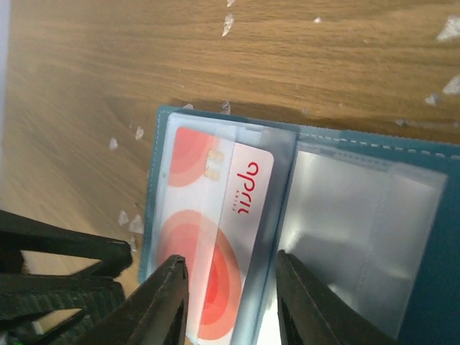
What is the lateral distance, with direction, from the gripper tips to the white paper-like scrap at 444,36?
right: 2.2 inches
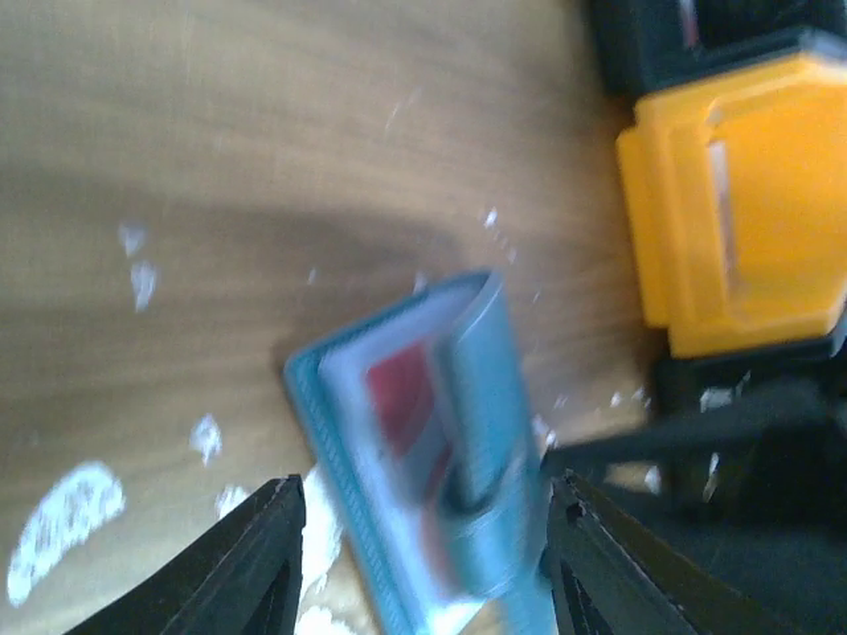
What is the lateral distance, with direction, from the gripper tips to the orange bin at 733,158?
right: 8.3 inches
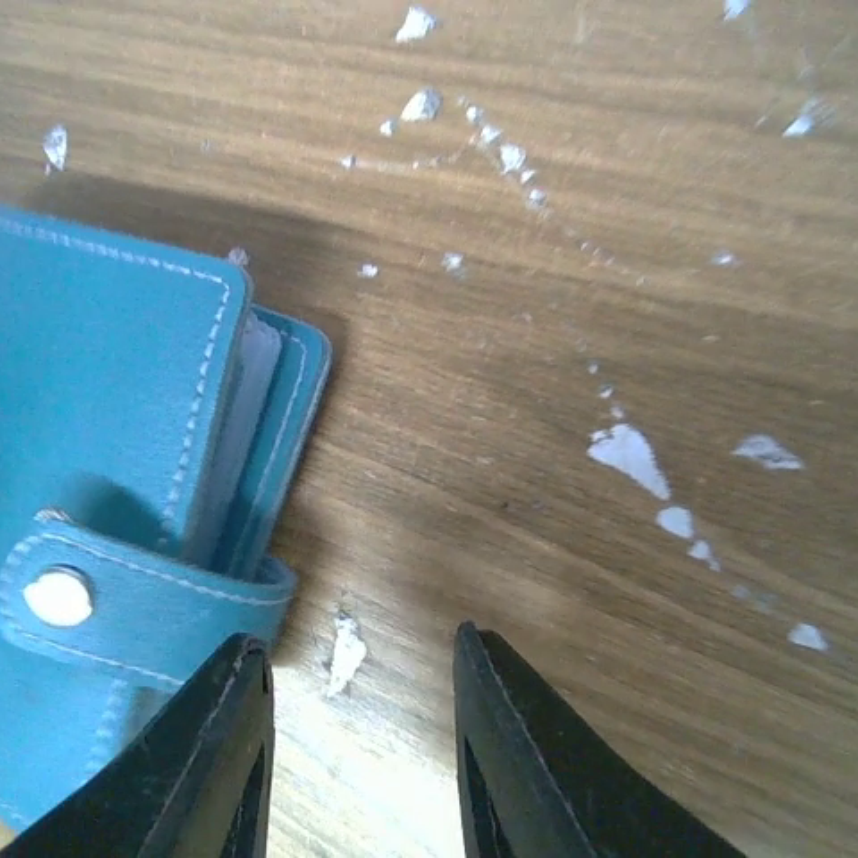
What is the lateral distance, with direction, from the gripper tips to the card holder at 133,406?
left: 1.5 inches
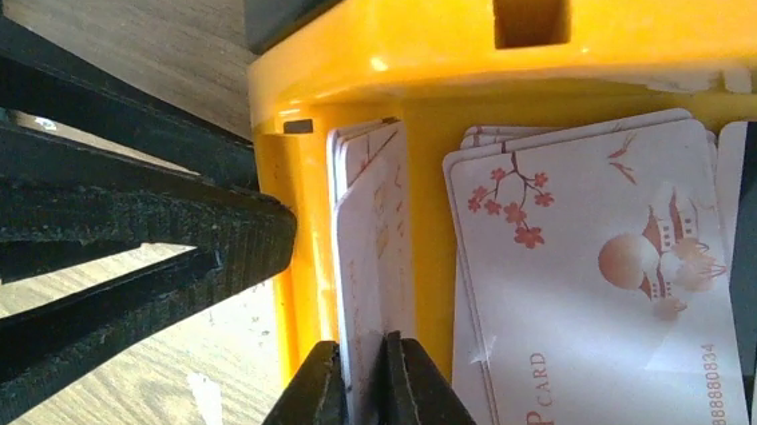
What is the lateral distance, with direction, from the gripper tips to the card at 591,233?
right: 2.0 inches
